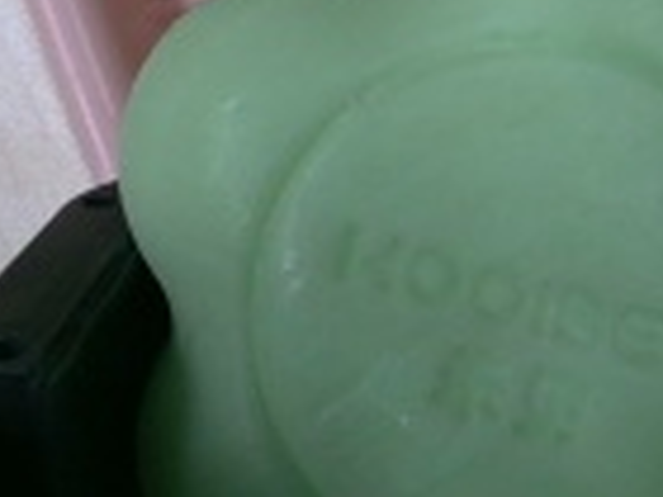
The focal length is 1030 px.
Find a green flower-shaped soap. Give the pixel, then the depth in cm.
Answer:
(528,305), 6.8 cm

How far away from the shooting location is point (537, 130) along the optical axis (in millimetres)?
66

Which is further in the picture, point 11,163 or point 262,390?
point 11,163

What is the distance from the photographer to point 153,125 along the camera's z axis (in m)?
0.074

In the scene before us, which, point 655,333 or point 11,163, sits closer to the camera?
point 655,333

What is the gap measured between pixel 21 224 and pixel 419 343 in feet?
0.304

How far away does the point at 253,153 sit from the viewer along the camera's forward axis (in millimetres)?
71

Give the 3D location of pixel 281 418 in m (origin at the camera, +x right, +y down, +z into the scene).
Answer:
(-0.003, 0.012, 0.072)

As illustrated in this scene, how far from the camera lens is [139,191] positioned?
0.075m

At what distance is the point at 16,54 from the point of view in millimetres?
144

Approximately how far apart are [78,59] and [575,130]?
62mm

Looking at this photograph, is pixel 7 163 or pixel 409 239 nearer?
pixel 409 239

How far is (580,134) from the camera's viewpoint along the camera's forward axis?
2.59 inches

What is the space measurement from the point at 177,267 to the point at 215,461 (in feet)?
0.047

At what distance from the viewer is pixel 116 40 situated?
0.110 m

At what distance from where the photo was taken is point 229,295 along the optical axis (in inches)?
2.89

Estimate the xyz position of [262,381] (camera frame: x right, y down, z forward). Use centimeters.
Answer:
(-0.5, 0.9, 7.2)
